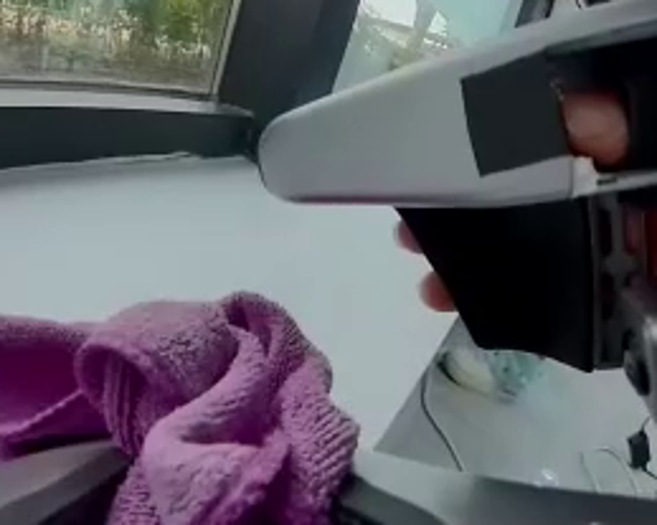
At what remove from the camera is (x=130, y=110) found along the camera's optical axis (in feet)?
0.933

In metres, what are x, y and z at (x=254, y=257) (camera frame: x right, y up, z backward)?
(-0.050, 0.003, -0.263)

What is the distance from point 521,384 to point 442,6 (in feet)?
3.231

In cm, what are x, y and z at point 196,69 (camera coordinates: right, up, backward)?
(-15.0, 24.1, -41.9)

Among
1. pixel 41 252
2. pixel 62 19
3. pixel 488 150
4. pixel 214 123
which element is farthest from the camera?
pixel 214 123

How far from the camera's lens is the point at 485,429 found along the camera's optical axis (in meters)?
0.861

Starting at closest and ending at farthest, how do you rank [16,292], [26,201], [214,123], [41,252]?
[16,292]
[41,252]
[26,201]
[214,123]

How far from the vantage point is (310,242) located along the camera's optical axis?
0.322 meters

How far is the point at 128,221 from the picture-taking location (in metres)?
0.230

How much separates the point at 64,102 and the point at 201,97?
21.4cm

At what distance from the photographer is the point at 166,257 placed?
217 mm

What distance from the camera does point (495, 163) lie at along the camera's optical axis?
0.271 feet

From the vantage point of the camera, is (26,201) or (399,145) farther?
(26,201)

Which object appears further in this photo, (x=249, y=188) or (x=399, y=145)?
(x=249, y=188)

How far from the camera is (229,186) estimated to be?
13.84 inches

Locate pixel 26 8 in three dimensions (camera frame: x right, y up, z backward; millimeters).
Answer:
(-244, 228, -221)

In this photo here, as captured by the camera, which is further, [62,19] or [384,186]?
[62,19]

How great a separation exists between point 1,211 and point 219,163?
246 millimetres

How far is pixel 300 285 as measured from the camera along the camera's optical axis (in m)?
0.259

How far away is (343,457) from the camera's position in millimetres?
86

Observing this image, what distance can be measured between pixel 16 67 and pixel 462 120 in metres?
0.363

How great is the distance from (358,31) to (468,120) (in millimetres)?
743
